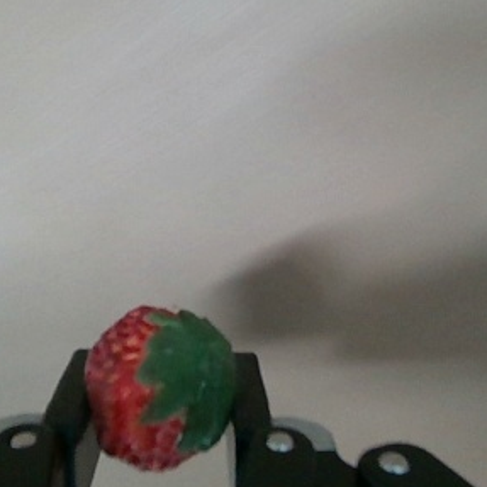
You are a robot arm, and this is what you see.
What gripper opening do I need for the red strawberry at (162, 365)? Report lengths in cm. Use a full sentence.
The real-world width of the red strawberry at (162, 365) is close to 2.9 centimeters.
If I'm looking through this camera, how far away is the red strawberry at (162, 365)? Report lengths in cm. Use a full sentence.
The red strawberry at (162, 365) lies at roughly 12.3 centimeters from the camera.
